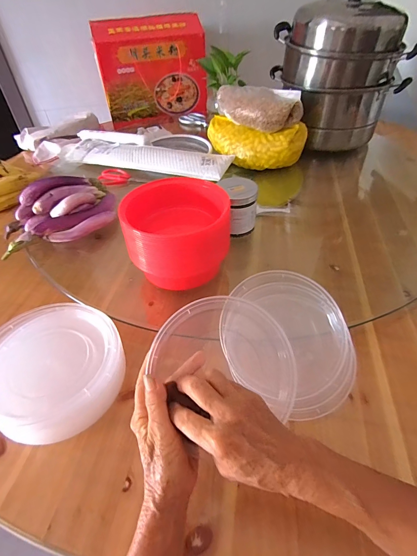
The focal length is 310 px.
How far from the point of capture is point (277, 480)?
257 millimetres

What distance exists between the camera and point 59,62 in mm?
1627

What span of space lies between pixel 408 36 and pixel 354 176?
0.70 metres

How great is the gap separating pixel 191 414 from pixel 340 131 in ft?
2.97

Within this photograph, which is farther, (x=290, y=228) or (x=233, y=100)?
(x=233, y=100)

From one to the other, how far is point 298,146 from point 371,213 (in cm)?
24.3

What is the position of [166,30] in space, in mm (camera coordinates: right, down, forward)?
(-146, -854, 1060)

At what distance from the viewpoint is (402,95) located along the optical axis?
1175 millimetres

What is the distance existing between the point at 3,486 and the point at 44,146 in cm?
101.3

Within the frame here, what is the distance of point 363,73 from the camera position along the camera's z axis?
784 millimetres

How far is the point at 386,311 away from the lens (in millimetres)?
505

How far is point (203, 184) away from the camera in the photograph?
0.51 meters

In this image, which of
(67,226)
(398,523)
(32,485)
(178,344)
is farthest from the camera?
(67,226)

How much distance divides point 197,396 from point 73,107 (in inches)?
59.42

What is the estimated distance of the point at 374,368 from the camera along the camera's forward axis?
43.6 centimetres

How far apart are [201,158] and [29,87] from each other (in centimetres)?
117.4

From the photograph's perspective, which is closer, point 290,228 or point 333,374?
point 333,374

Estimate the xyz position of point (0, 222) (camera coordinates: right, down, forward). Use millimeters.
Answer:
(-545, -146, 805)

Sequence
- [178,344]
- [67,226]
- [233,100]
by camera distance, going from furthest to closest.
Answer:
[233,100], [67,226], [178,344]

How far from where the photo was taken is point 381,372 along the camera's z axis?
43.2 centimetres

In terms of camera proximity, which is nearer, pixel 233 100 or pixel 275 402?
pixel 275 402

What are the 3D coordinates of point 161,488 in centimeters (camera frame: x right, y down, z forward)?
(-4.2, 19.1, 27.8)

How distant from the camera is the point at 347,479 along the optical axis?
257 mm
